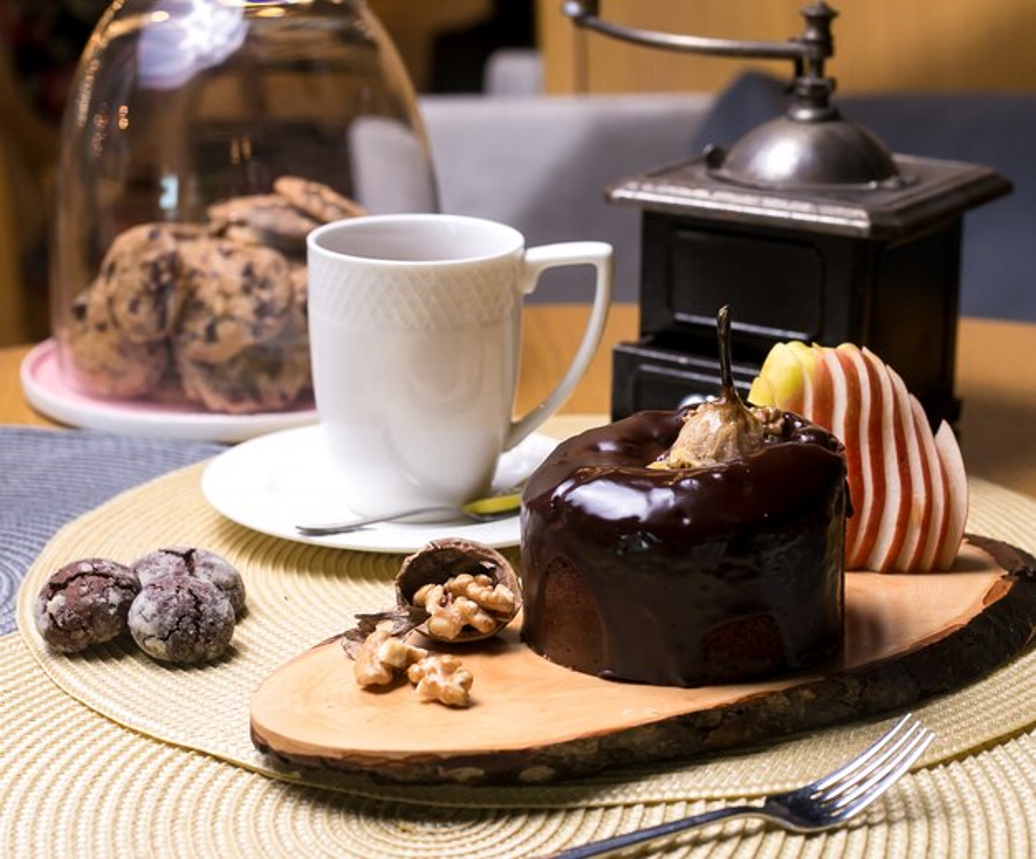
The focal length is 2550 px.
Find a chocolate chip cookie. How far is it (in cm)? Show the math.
Pixel: (254, 374)
Edges: (186, 394), (308, 356)
Size in the image = sqrt((308 - 186)^2 + (394 - 356)^2) = 128 px
True size ≈ 5.7 cm
Distance = focal length * true size / size in the image = 2550 * 5.7 / 128 = 113.6 cm
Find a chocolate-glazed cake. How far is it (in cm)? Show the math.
Pixel: (687, 547)
Edges: (525, 576), (843, 520)
Size in the image = sqrt((843 - 525)^2 + (576 - 520)^2) = 323 px
True size ≈ 10.4 cm
Distance = focal length * true size / size in the image = 2550 * 10.4 / 323 = 82.1 cm
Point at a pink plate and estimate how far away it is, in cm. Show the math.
Pixel: (138, 412)
Edges: (22, 386), (313, 422)
Size in the image = sqrt((313 - 22)^2 + (422 - 386)^2) = 293 px
True size ≈ 13.1 cm
Distance = focal length * true size / size in the image = 2550 * 13.1 / 293 = 114.0 cm
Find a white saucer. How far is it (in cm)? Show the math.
Pixel: (308, 495)
Edges: (202, 485), (517, 515)
Size in the image = sqrt((517 - 202)^2 + (515 - 485)^2) = 316 px
True size ≈ 12.5 cm
Distance = focal length * true size / size in the image = 2550 * 12.5 / 316 = 100.9 cm
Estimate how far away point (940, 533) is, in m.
0.899
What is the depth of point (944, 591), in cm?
88.5
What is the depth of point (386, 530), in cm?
96.8
